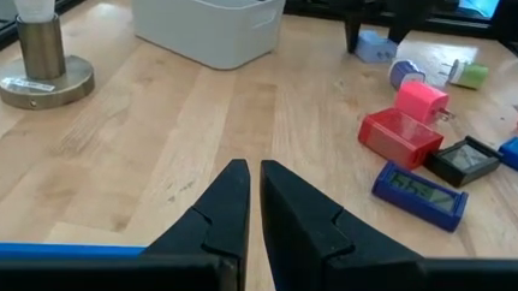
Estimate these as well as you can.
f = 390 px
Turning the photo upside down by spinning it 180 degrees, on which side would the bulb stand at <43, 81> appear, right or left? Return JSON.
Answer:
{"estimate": "right"}
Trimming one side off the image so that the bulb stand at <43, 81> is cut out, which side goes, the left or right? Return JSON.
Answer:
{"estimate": "left"}
